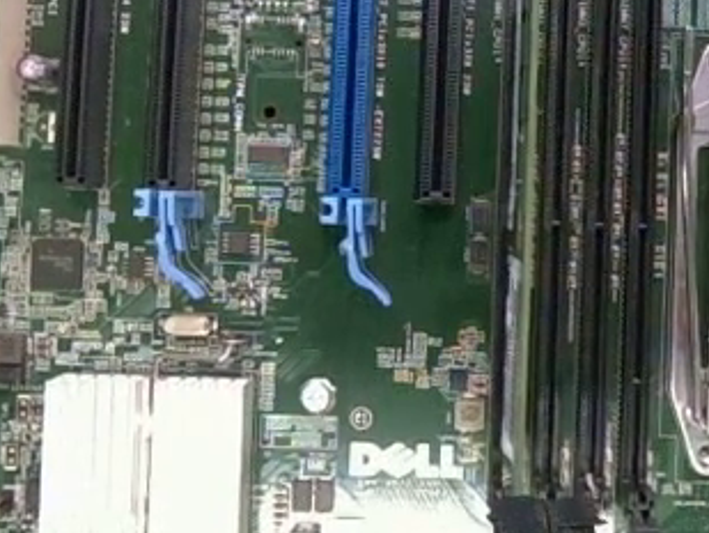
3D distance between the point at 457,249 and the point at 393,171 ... 2.4 centimetres.
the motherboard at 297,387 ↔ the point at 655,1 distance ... 12.6 centimetres.
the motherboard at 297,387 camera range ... 22.1 centimetres.
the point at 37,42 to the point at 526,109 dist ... 11.7 centimetres.
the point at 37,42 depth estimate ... 22.3 centimetres.
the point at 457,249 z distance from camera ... 21.5 centimetres.
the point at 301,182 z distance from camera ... 21.9 centimetres.
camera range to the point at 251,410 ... 22.1 centimetres.
